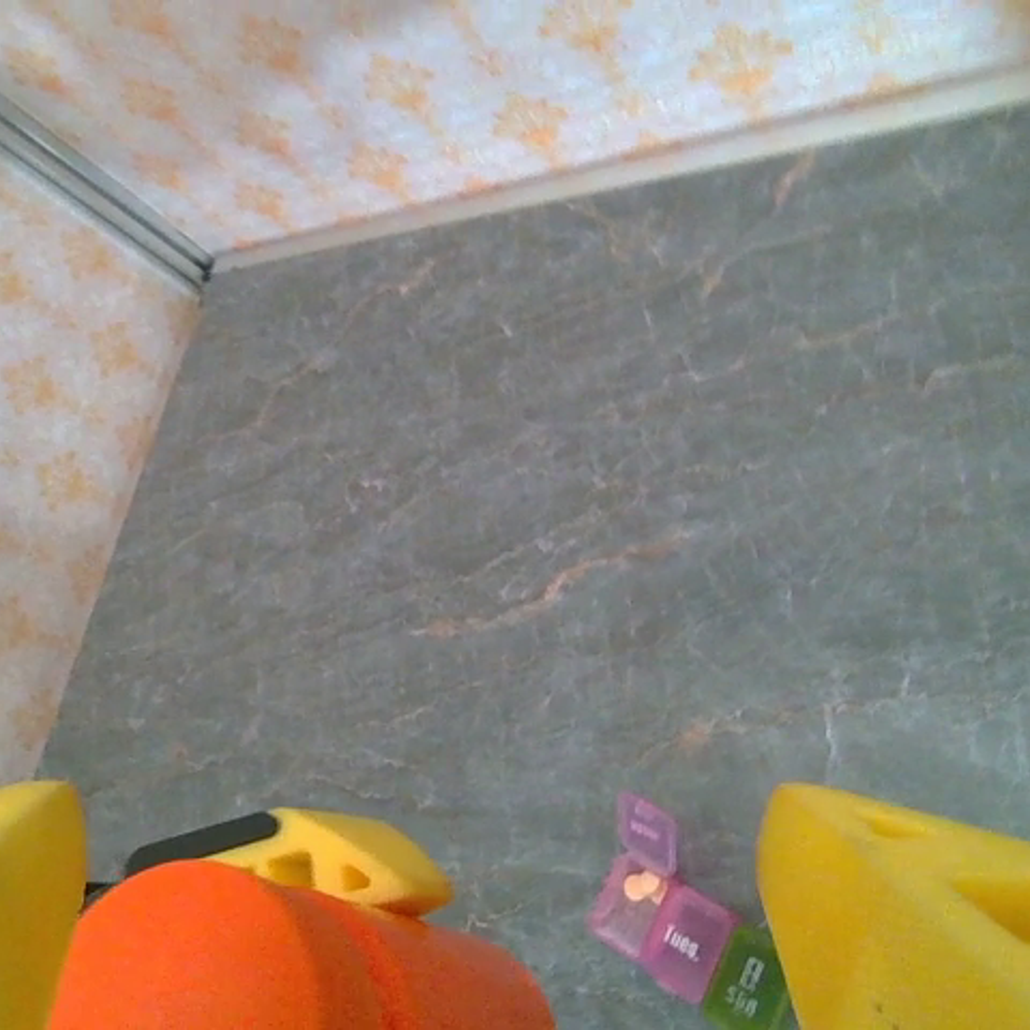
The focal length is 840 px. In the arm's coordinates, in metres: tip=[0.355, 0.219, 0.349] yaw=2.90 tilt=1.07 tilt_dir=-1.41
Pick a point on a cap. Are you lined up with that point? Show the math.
Cap: pixel (284, 955)
Where the gripper would land, going straight down: (908, 905)
Offset right in the picture ≈ -0.026 m
Offset up in the picture ≈ -0.013 m
Picture right, in the arm's axes = (cos(yaw), sin(yaw)) = (cos(2.90), sin(2.90)) = (-0.971, 0.239)
Picture up, in the arm's axes = (-sin(yaw), cos(yaw)) = (-0.239, -0.971)
Move = offset right · picture right + offset up · picture up = -0.026 · (-0.971, 0.239) + (-0.013) · (-0.239, -0.971) = (0.028, 0.006) m
Goal = tip + move = (0.355, 0.219) + (0.028, 0.006) = (0.383, 0.225) m
Length of the move = √(0.028² + 0.006²) = 0.029 m
Lined up (within 0.02 m)? 0.029 ≥ 0.02, so no
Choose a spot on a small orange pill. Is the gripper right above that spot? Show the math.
Small orange pill: pixel (644, 885)
Where the gripper would land, going straight down: (908, 905)
Offset right in the picture ≈ -0.105 m
Offset up in the picture ≈ 0.011 m
Picture right, in the arm's axes = (cos(yaw), sin(yaw)) = (cos(2.90), sin(2.90)) = (-0.971, 0.239)
Picture up, in the arm's axes = (-sin(yaw), cos(yaw)) = (-0.239, -0.971)
Move = offset right · picture right + offset up · picture up = -0.105 · (-0.971, 0.239) + 0.011 · (-0.239, -0.971) = (0.099, -0.036) m
Goal = tip + move = (0.355, 0.219) + (0.099, -0.036) = (0.454, 0.183) m
Length of the move = √(0.099² + (-0.036)²) = 0.105 m
Lined up (within 0.02 m)? 0.105 ≥ 0.02, so no
